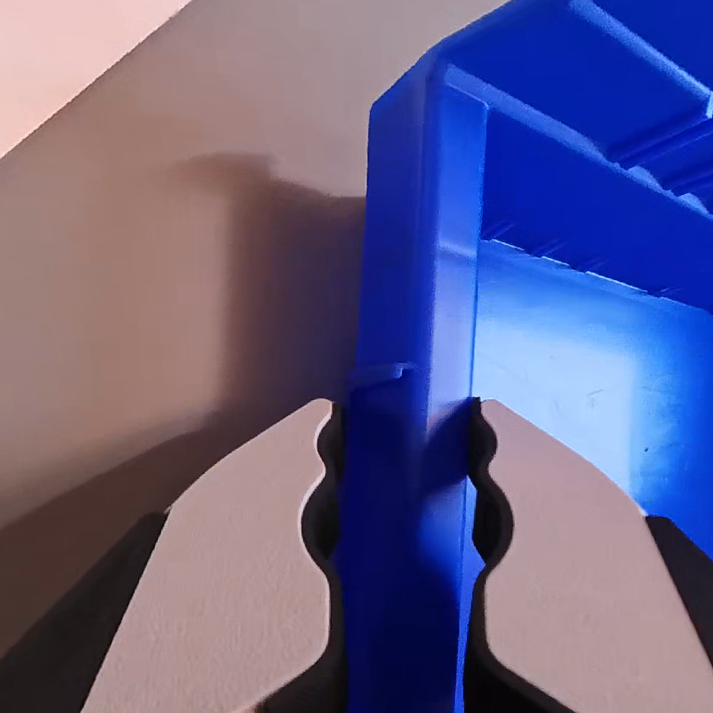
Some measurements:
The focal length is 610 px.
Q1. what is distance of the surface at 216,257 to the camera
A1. 6.1 inches or so.

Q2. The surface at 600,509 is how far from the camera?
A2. I'd estimate 3.5 inches.

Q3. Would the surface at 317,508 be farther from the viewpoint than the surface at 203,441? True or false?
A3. false

